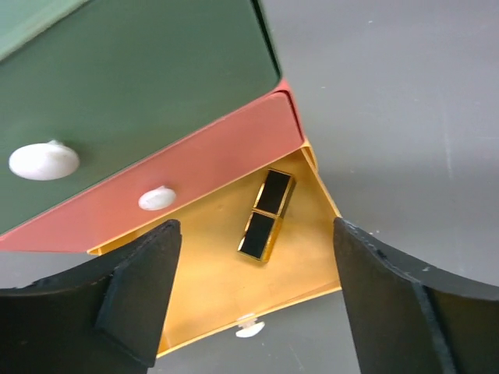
### The green drawer at pixel (139, 86) would end up on which side, left or right, if the picture were turned through 180°?
right

### Should someone behind the camera, looking the same way, grab the white knob at pixel (44, 160) with their left or right hand to avoid reaching across their body?
left

